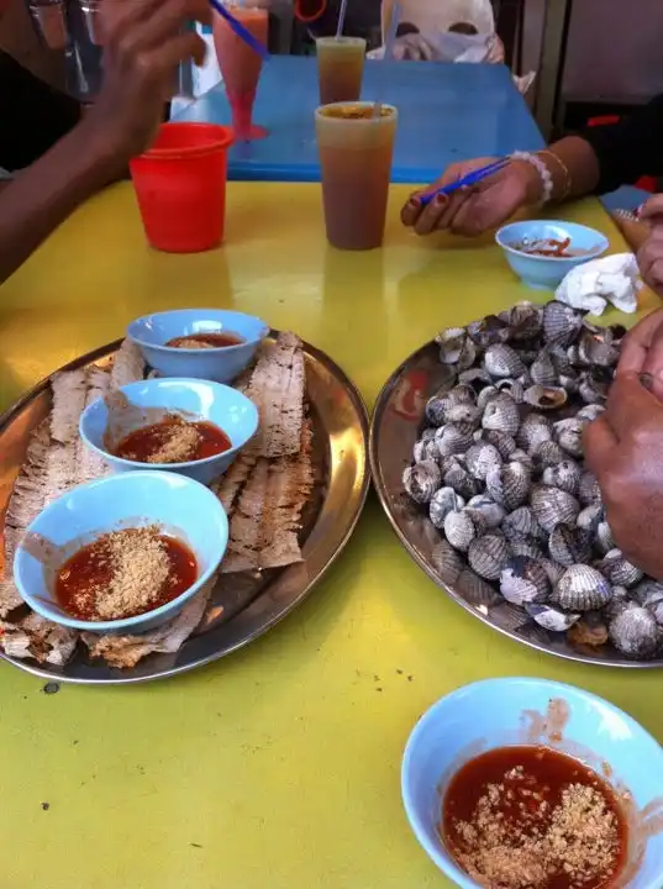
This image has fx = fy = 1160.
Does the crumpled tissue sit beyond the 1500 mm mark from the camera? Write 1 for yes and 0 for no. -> 0
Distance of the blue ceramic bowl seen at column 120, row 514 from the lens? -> 711 mm
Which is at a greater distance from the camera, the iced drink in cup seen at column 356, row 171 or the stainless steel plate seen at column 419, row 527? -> The iced drink in cup
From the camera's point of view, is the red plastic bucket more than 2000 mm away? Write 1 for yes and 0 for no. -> 0
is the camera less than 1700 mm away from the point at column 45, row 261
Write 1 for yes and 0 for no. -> 1
